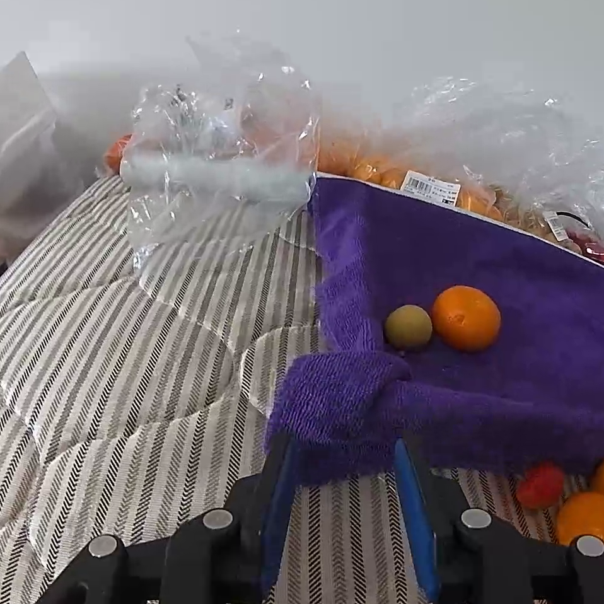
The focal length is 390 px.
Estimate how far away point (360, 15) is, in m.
0.31
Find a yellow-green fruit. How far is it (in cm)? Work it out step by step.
Position in the image: (409, 326)
Opposite edges: (408, 304), (408, 350)
Span in the image = 350 - 304 = 46 px
Actual span ≈ 2.3 cm
Distance = focal length * actual span / span in the image = 390 * 2.3 / 46 = 19.5 cm
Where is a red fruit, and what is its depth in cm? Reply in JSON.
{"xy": [539, 488], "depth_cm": 14.4}
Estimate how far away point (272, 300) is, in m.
0.22
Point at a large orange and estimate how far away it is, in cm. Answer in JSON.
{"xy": [465, 315], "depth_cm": 20.0}
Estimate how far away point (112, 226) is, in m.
0.24
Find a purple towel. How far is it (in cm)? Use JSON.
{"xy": [560, 389], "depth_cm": 21.6}
